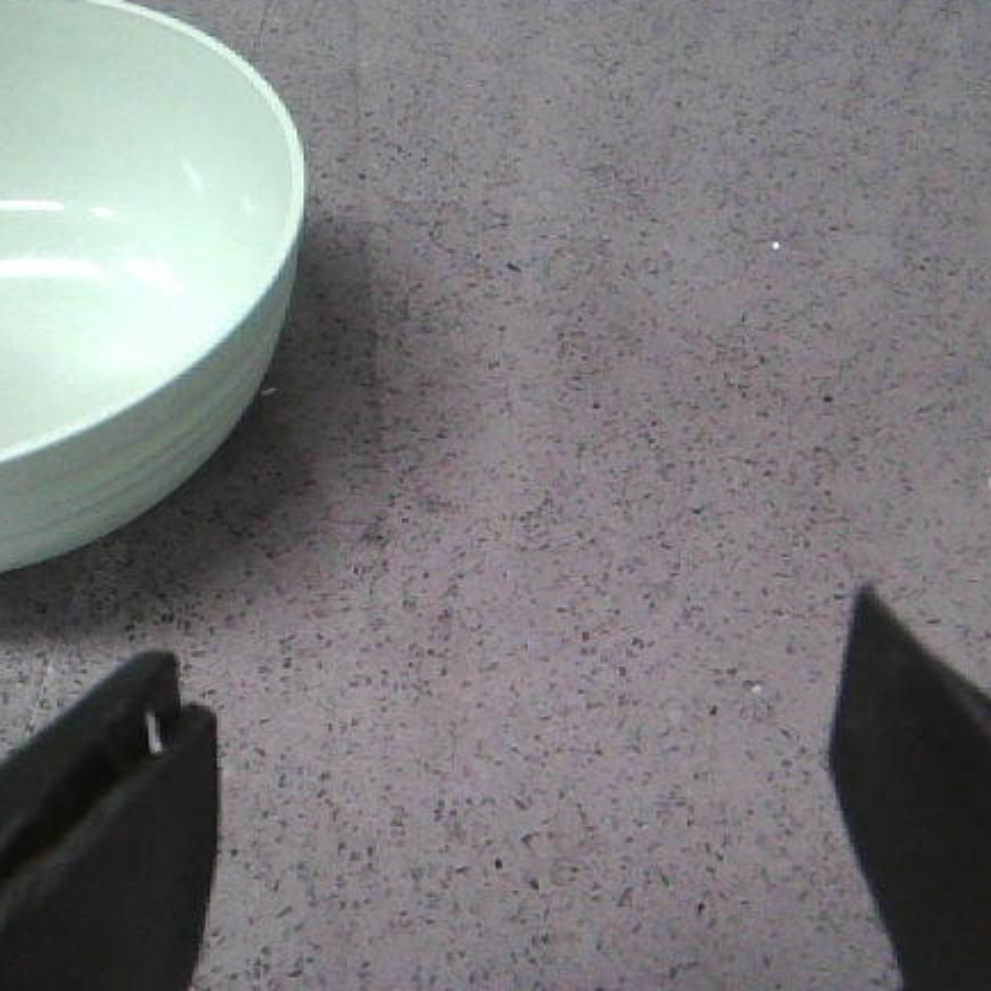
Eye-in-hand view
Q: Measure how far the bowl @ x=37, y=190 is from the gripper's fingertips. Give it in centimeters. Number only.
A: 32.2
